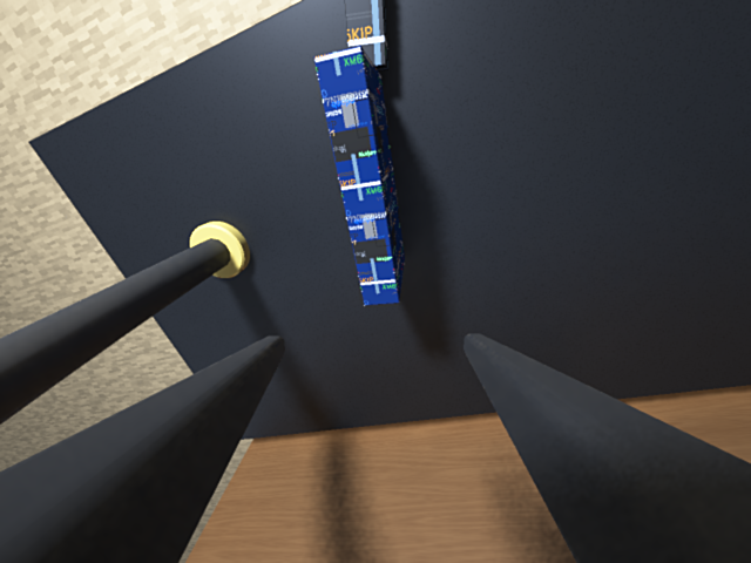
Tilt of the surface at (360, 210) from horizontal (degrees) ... 0
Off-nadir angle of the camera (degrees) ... 27
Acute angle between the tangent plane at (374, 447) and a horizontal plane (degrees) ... 90
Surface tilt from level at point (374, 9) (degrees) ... 0
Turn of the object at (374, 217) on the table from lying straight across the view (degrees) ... 81
